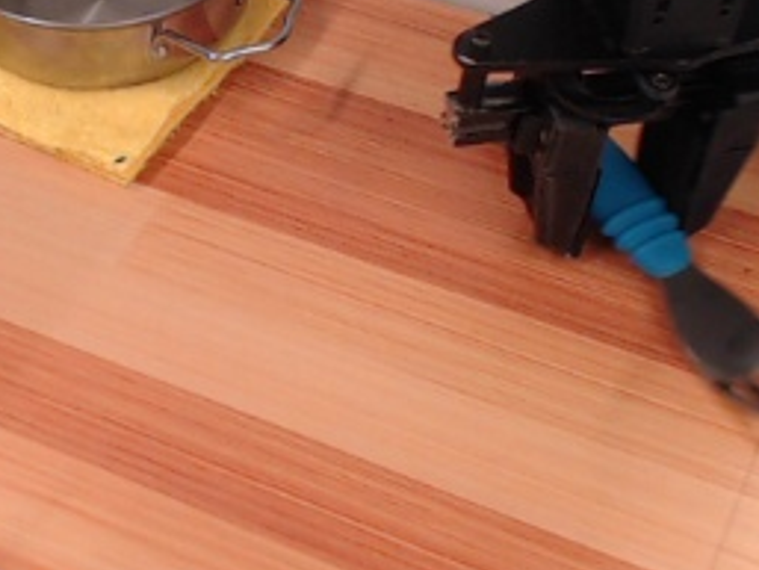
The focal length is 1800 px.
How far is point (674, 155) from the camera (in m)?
0.47
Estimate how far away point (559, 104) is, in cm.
42.9
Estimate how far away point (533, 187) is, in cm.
47.2
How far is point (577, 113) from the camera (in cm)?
42.8
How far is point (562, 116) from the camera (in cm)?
42.7
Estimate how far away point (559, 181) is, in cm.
44.1
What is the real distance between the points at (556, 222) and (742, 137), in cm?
5.0
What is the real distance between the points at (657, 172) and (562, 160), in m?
0.06
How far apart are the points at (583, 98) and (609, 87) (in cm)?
1.3
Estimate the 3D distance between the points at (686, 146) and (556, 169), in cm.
4.6
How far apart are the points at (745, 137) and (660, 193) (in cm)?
3.9
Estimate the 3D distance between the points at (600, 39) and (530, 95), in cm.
2.3
